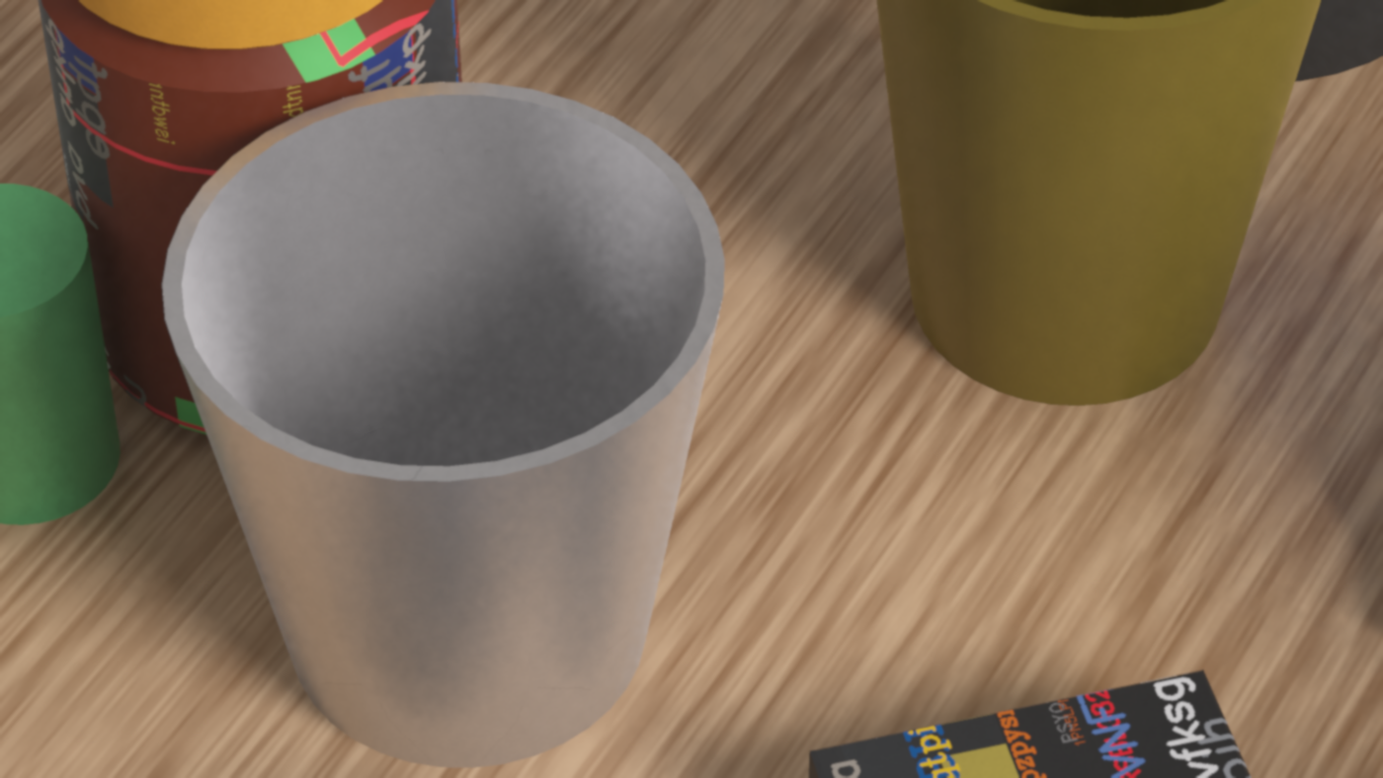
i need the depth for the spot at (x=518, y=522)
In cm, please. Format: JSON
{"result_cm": 60.5}

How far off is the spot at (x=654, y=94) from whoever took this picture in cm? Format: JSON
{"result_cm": 77.8}

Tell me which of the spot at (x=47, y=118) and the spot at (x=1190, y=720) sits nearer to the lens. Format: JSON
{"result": "spot at (x=1190, y=720)"}

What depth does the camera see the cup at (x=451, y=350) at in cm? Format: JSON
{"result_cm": 68.2}

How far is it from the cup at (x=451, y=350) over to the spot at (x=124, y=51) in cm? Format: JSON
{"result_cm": 7.8}

